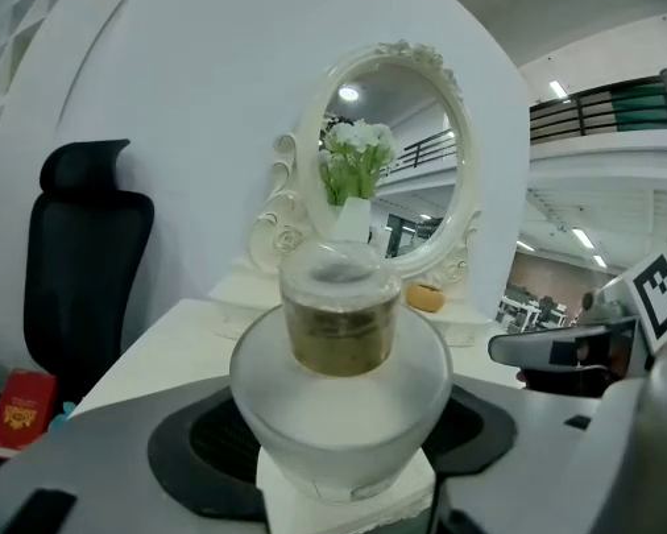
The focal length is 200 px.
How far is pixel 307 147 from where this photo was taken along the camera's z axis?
386mm

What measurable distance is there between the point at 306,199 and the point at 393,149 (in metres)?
0.208

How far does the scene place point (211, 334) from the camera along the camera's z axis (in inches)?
12.96

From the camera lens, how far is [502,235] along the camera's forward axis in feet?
2.093

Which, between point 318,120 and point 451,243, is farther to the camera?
point 451,243

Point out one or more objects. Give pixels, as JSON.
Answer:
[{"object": "bottle", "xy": [342, 371]}]

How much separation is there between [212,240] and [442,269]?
0.648 meters

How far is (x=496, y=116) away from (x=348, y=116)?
1.948ft

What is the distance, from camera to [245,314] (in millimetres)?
324

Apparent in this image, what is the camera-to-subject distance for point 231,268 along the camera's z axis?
0.416 meters

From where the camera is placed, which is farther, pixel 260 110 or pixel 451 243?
pixel 451 243

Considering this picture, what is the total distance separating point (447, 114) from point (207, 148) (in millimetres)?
704

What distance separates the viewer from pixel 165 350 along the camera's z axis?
0.249 metres

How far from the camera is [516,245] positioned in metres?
0.685

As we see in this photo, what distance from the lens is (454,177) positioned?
554 mm

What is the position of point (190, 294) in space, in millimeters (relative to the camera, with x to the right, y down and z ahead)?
(-398, 75, 483)

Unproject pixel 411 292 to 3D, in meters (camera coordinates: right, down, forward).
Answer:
(0.200, 0.064, 0.484)

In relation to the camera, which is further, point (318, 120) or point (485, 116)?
point (485, 116)
